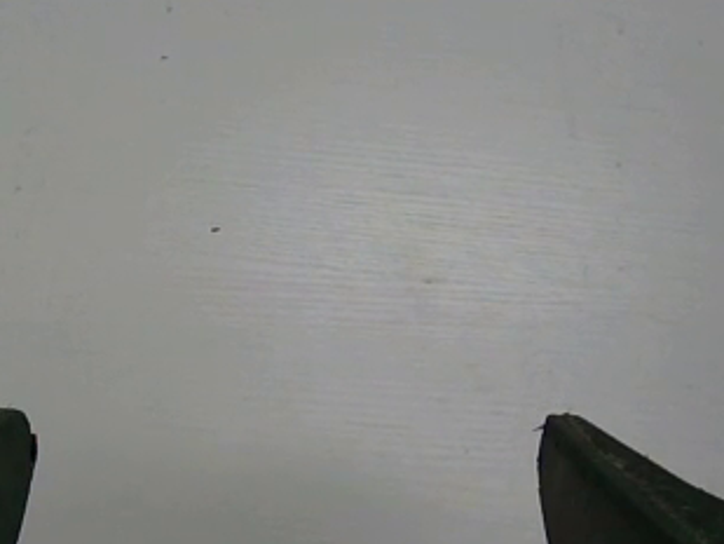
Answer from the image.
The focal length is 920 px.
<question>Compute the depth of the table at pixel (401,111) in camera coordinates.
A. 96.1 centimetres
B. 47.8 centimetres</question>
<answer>B. 47.8 centimetres</answer>
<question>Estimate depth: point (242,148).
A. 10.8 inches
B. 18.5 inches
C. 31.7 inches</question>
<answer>B. 18.5 inches</answer>
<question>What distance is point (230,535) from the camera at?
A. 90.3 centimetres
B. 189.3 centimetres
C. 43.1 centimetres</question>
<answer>C. 43.1 centimetres</answer>
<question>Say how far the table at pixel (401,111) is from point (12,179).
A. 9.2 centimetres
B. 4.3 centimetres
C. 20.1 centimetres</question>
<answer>C. 20.1 centimetres</answer>
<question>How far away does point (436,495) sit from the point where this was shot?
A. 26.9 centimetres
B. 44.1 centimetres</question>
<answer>B. 44.1 centimetres</answer>
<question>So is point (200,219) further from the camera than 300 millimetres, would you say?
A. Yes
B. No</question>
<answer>A. Yes</answer>
